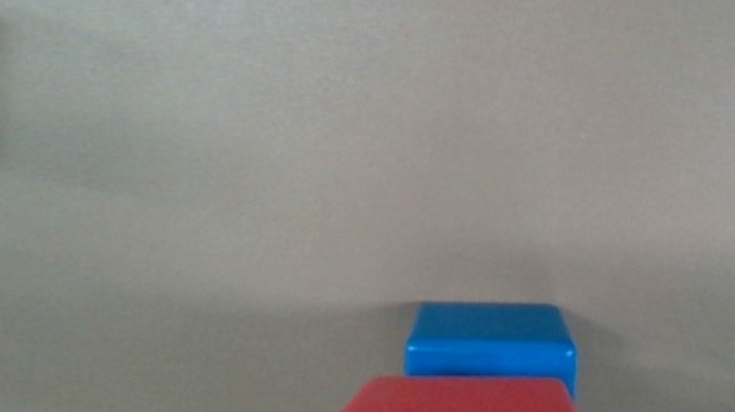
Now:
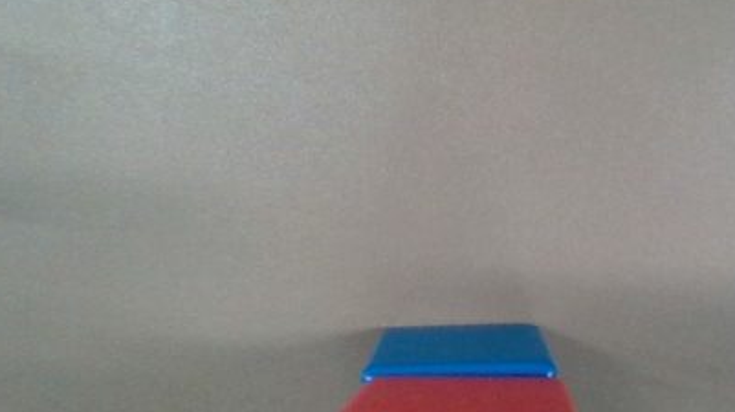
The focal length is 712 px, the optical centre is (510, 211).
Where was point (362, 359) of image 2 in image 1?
[402, 329]
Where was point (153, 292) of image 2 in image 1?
[215, 259]
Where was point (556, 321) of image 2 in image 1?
[575, 303]
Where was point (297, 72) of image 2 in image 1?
[352, 67]
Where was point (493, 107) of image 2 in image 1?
[529, 107]
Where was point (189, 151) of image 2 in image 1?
[252, 134]
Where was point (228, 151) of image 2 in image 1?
[287, 136]
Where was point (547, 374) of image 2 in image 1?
[567, 352]
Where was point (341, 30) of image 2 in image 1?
[394, 30]
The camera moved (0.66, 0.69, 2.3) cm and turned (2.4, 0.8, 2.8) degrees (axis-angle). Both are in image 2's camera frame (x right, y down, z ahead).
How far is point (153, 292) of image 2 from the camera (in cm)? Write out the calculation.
Same point in image 1: (215, 259)
Lens distortion: small
With the camera's turn undone = (215, 259) rotated by (-2.4, -0.8, -2.8) degrees = (205, 304)
Disparity in x = 205 − 153 = 52 px
Pixels from centre = 205 − 510 = -305 px
Depth = (focal length × move right − pixels from centre × move ahead) / disparity = (712 × 0.66 − (-305) × 2.3) / 52 = (469.92 − (-701.5)) / 52 = 1171.42 / 52 = 22.5 cm
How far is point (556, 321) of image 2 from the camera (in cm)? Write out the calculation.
Same point in image 1: (575, 303)
Lens distortion: small
With the camera's turn undone = (575, 303) rotated by (-2.4, -0.8, -2.8) degrees = (571, 330)
Disparity in x = 571 − 556 = 15 px
Pixels from centre = 571 − 510 = 61 px
Depth = (focal length × move right − pixels from centre × move ahead) / disparity = (712 × 0.66 − 61 × 2.3) / 15 = (469.92 − 140.3) / 15 = 329.62 / 15 = 22.0 cm
